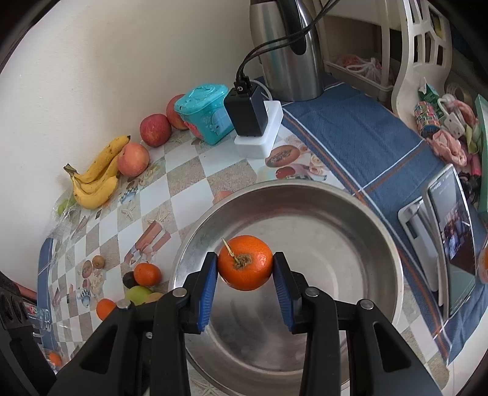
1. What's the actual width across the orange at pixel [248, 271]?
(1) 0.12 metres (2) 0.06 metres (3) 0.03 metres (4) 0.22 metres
3
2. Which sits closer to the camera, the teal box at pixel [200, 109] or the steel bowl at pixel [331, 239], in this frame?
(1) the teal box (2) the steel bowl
2
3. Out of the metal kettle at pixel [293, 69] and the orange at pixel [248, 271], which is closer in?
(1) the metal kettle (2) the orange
2
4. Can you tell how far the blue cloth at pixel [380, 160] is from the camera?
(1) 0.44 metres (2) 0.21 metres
2
